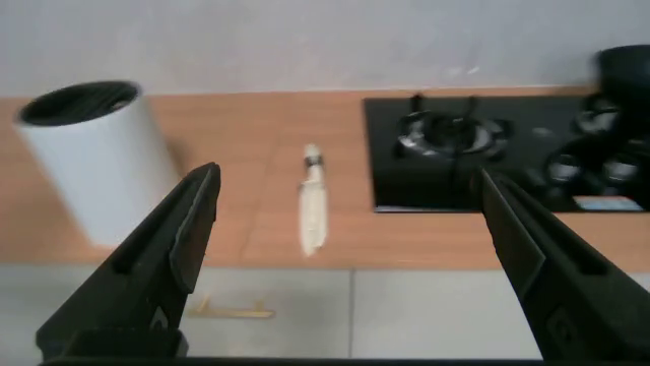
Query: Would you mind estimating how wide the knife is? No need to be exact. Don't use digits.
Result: five centimetres
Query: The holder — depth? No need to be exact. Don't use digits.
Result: forty centimetres
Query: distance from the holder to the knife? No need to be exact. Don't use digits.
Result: thirty centimetres
